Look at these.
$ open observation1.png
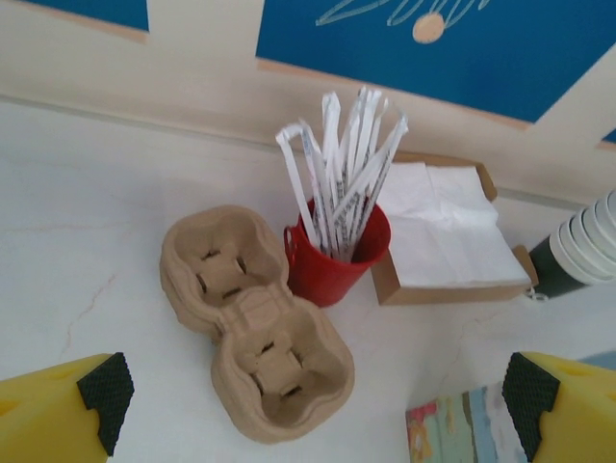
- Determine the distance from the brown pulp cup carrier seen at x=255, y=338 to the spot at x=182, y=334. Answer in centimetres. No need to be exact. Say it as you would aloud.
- Ten centimetres.
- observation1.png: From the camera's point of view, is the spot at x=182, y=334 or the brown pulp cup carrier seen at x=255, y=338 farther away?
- The spot at x=182, y=334.
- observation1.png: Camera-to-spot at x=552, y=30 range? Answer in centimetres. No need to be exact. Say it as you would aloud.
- Forty-four centimetres.
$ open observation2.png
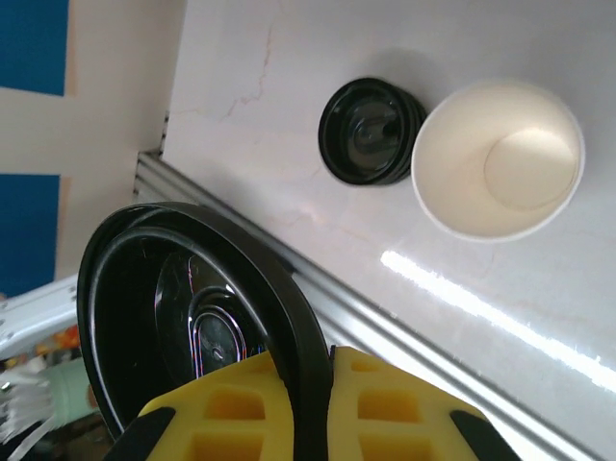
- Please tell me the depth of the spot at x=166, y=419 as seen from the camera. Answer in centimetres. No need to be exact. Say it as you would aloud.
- Six centimetres.
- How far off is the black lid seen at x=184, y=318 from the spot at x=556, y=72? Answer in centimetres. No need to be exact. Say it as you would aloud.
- Thirty centimetres.
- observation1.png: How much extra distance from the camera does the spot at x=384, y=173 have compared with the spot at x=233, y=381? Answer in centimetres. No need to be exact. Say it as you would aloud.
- Seven centimetres.
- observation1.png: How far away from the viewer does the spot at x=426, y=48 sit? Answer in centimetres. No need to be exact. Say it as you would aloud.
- Forty-six centimetres.
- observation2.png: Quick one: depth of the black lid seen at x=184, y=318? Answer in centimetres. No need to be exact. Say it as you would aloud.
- Eleven centimetres.
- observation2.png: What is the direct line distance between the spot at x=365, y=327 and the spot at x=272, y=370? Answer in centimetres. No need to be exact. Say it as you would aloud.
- Thirty-four centimetres.
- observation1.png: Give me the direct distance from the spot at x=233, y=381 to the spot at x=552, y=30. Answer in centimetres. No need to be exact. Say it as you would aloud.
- Fifty-one centimetres.
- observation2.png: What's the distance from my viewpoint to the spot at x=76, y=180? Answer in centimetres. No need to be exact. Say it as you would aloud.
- Sixty-three centimetres.
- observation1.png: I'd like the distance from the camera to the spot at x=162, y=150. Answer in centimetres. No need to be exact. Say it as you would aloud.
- Fifty-one centimetres.
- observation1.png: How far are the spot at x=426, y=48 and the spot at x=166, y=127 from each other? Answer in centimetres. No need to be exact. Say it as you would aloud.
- Thirty-six centimetres.
